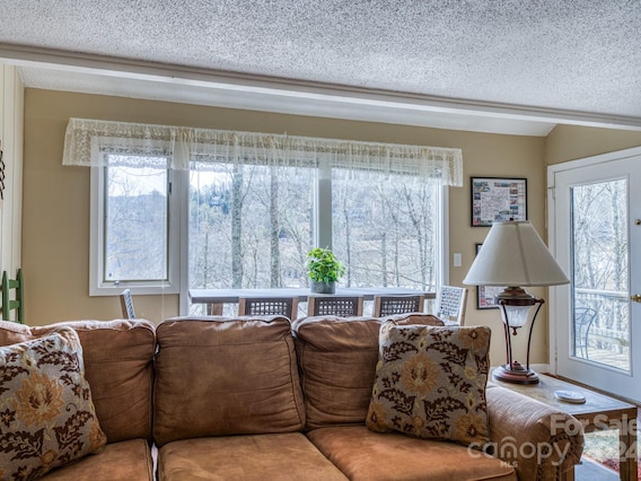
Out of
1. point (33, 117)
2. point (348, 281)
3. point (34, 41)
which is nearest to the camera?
point (34, 41)

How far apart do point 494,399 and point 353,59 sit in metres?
1.80

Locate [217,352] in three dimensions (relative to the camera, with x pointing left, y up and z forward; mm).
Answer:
(432, -469, 2088)

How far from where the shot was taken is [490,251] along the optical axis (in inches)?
92.2

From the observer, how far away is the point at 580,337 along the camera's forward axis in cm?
473

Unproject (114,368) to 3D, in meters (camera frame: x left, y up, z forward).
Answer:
(0.82, -0.51, 1.98)

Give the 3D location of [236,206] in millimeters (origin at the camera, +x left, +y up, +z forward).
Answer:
(705, 288, 4188)

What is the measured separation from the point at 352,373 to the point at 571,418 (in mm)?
856

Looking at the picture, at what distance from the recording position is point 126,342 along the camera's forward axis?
2.03 meters

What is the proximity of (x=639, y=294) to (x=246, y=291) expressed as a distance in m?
3.18

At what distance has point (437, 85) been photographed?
3.13 meters

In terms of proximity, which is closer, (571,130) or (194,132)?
(194,132)

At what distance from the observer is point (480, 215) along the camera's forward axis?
4868 mm

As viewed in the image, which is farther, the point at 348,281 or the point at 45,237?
the point at 348,281

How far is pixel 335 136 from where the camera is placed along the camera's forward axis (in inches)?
175

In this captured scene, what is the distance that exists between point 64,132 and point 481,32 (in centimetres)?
300

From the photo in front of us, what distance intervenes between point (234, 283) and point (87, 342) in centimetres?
220

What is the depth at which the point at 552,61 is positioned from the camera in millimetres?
2719

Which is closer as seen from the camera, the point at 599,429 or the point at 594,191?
the point at 599,429

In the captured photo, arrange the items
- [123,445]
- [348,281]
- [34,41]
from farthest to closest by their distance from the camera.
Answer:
[348,281]
[34,41]
[123,445]

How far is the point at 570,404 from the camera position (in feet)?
6.88

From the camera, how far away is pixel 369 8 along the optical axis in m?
2.10

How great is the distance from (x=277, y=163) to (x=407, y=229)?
4.58 feet
